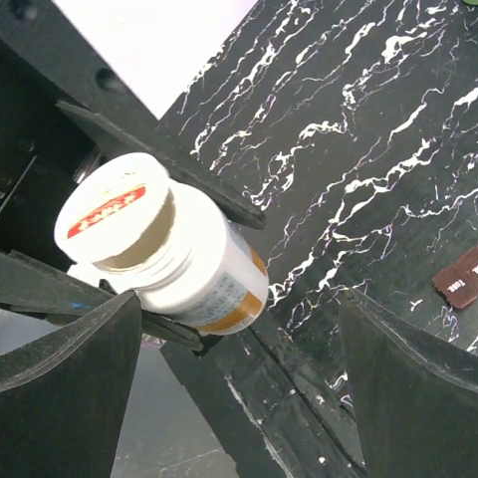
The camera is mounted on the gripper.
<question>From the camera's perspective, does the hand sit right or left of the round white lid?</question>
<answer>Right.</answer>
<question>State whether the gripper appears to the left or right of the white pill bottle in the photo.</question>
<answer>Right.</answer>
